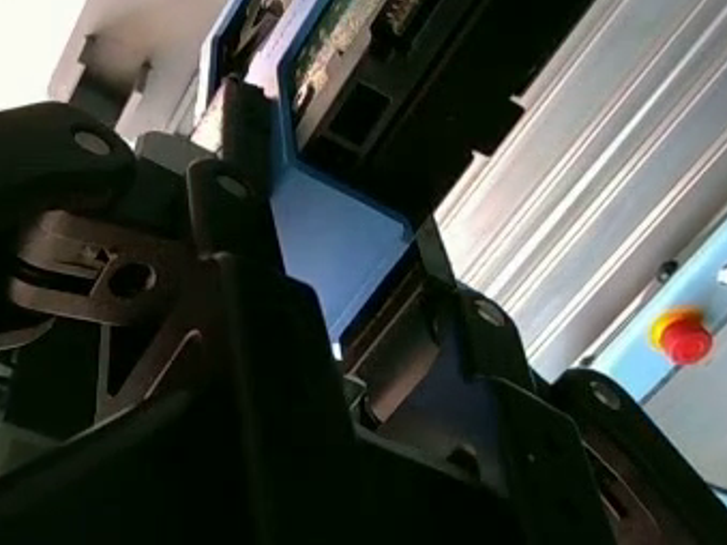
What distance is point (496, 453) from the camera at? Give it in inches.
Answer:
around 3.8 inches
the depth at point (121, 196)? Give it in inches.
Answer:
around 4.2 inches
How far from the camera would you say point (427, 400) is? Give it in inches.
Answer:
around 4.7 inches
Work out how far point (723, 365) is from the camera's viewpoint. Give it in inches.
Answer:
around 24.2 inches
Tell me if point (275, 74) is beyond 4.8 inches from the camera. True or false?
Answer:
true
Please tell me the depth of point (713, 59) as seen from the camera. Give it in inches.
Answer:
around 20.4 inches
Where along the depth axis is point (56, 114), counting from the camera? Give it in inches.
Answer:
around 4.1 inches
